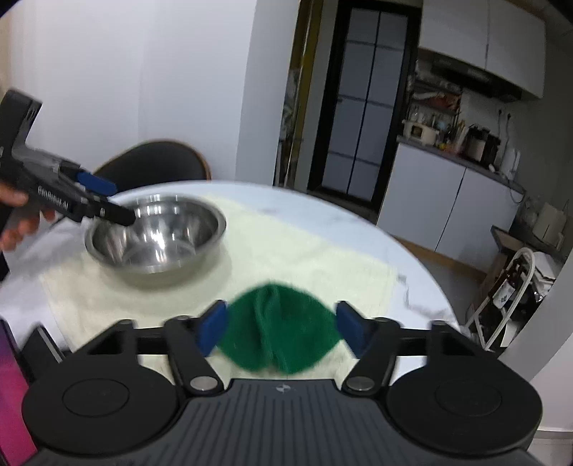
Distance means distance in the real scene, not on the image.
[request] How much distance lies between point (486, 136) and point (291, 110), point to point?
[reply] I'd say 1591 mm.
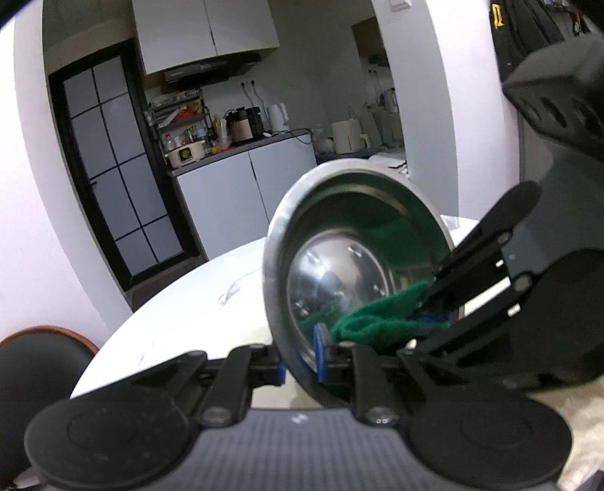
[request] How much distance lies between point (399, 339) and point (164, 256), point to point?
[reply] I'd say 2378 mm.
